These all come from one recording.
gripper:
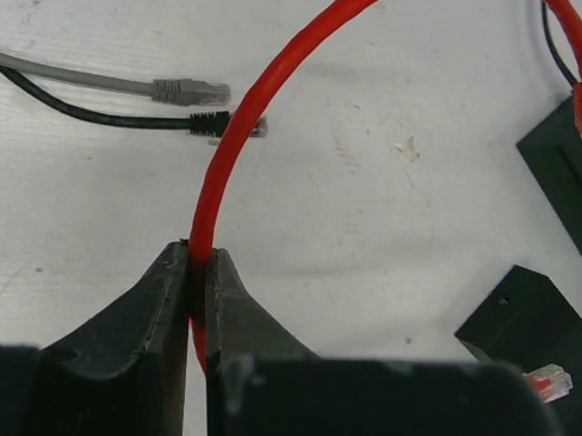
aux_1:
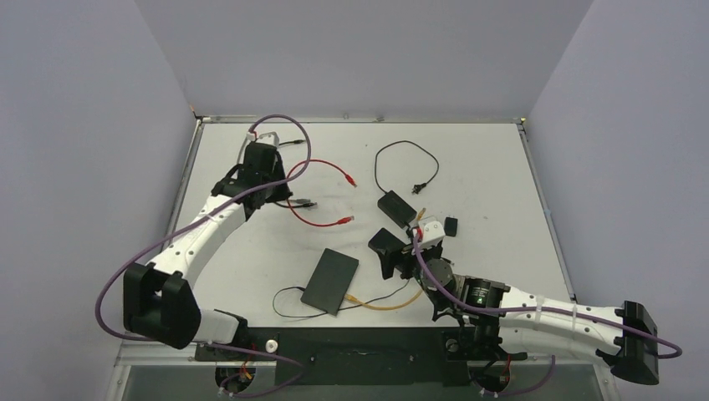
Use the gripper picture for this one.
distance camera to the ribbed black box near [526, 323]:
14.1 inches
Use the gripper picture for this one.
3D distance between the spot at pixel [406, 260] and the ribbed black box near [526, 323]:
3.4 inches
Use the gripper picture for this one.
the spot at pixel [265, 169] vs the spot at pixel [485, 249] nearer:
the spot at pixel [265, 169]
